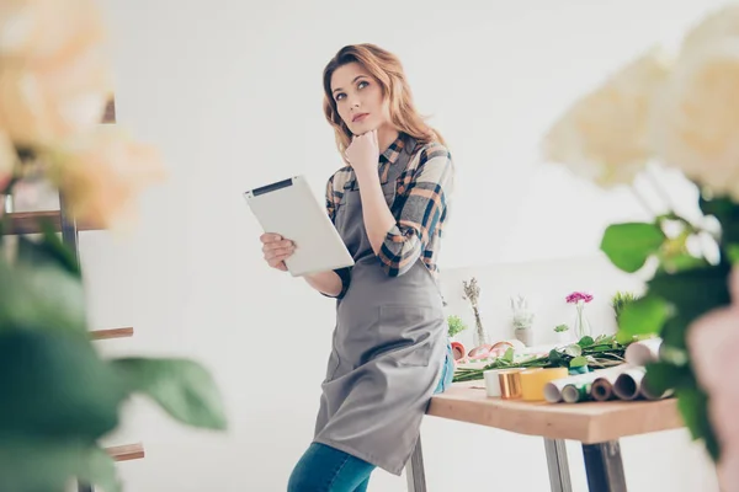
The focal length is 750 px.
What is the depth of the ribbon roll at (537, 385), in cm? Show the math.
Edges: (518, 375), (568, 375)
Actual size ~ 7.9 cm
Size in pixels = 568 - 518 = 50 px
Distance from the camera = focal length * actual size / size in pixels = 750 * 7.9 / 50 = 118.5 cm
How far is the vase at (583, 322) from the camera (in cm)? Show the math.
Edges: (579, 301), (584, 337)
Actual size ~ 14.4 cm
Size in pixels = sqrt((584 - 579)**2 + (337 - 301)**2) = 36 px
Distance from the camera = focal length * actual size / size in pixels = 750 * 14.4 / 36 = 300.0 cm
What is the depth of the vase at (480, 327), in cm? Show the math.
Edges: (476, 305), (483, 345)
Actual size ~ 15.9 cm
Size in pixels = sqrt((483 - 476)**2 + (345 - 305)**2) = 41 px
Distance from the camera = focal length * actual size / size in pixels = 750 * 15.9 / 41 = 290.9 cm
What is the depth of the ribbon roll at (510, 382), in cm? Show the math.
Edges: (509, 369), (509, 399)
Actual size ~ 5.1 cm
Size in pixels = 399 - 369 = 30 px
Distance from the camera = focal length * actual size / size in pixels = 750 * 5.1 / 30 = 127.5 cm
